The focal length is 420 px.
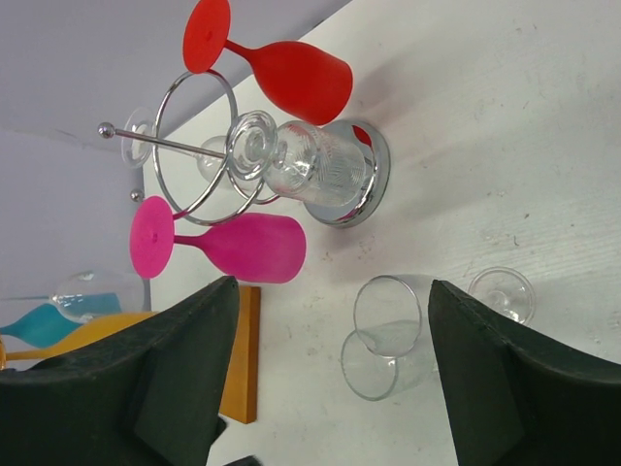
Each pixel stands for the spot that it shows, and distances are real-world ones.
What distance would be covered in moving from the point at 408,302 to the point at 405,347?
2.8 centimetres

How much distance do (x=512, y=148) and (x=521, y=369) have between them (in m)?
0.406

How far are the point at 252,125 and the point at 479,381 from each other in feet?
0.931

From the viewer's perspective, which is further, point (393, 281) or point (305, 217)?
point (305, 217)

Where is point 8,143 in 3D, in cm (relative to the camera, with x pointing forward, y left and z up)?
(83.2, 57.0, 17.0)

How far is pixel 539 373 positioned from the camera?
0.066 metres

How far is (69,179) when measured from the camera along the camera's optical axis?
896 millimetres

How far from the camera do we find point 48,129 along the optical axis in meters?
0.853

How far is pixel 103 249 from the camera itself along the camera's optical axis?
91.2cm

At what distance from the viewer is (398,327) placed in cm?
26.3

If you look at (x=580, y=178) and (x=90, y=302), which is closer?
(x=580, y=178)

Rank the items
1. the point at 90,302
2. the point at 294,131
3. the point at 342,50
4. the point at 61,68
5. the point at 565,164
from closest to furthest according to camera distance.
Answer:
1. the point at 294,131
2. the point at 565,164
3. the point at 90,302
4. the point at 342,50
5. the point at 61,68

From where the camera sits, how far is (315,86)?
456mm

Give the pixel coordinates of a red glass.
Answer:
[298, 78]

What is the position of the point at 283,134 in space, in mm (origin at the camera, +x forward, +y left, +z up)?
(343, 21, 80)

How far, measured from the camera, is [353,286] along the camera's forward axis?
0.555m

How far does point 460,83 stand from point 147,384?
48.0 cm

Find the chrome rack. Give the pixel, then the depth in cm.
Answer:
(374, 183), 52.6 cm

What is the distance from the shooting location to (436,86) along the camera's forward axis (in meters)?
0.488
